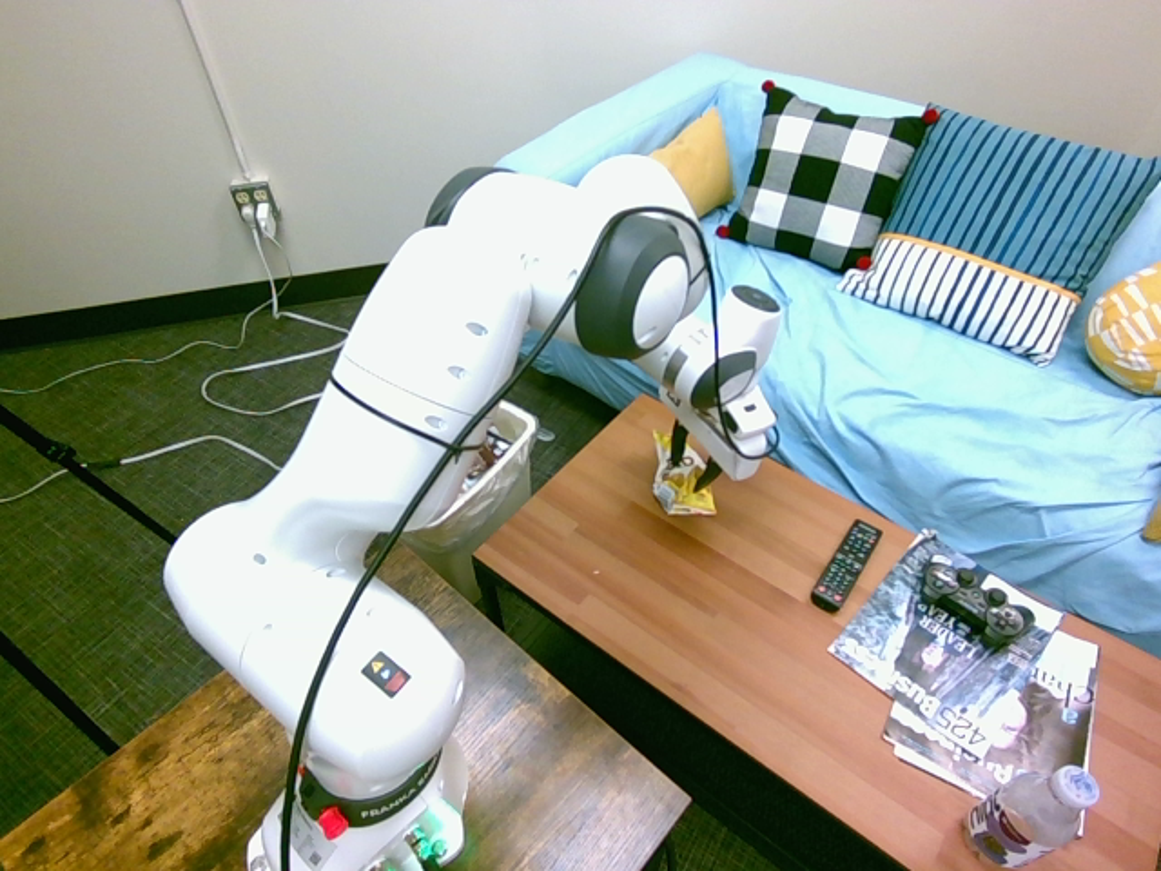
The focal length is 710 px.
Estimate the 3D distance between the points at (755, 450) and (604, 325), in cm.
55.4
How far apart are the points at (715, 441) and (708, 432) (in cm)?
1.9
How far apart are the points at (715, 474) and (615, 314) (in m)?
0.627
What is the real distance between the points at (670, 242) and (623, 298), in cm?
5.5
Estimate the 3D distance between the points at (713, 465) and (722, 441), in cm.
5.7
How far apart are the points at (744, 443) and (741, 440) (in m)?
0.007
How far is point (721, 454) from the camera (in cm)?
101.8
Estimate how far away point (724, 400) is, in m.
0.886
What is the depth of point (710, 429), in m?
1.026
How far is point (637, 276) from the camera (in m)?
0.467
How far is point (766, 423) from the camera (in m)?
0.964
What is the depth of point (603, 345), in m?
0.493
